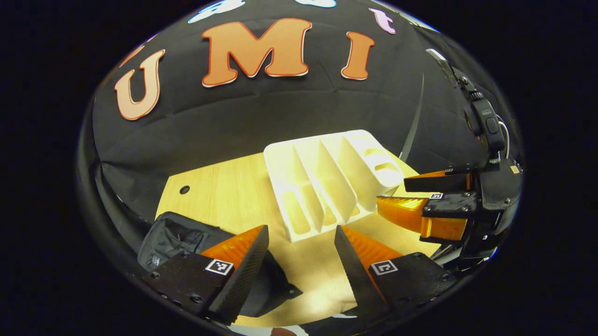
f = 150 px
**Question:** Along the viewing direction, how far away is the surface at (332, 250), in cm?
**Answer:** 35 cm

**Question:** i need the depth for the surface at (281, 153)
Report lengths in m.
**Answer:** 0.44 m

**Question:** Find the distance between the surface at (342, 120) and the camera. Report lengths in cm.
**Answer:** 69 cm

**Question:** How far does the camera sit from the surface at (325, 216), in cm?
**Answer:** 44 cm

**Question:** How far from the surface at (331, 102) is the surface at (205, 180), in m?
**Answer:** 0.69 m

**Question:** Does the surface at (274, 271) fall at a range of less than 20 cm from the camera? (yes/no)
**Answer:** no

